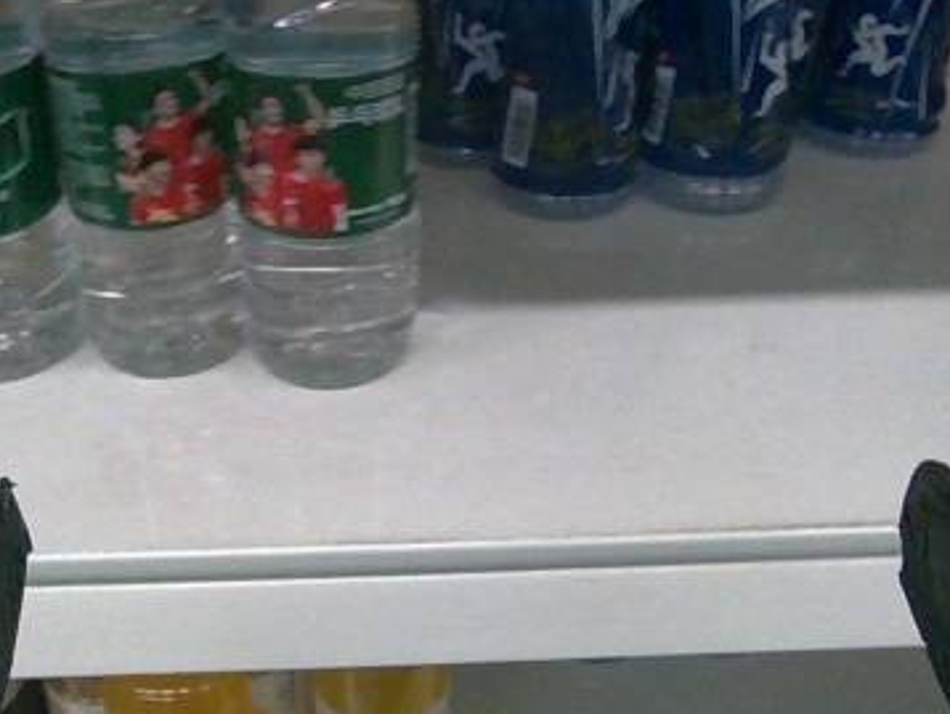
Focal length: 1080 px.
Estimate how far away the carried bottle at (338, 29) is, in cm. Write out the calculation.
True size ≈ 5.7 cm
Edges: (226, 29), (415, 29)
Apparent size = 415 − 226 = 189 px
Distance = focal length × true size / apparent size = 1080 × 5.7 / 189 = 32.6 cm
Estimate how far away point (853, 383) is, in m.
0.380
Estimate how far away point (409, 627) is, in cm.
31.7
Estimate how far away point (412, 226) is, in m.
0.367
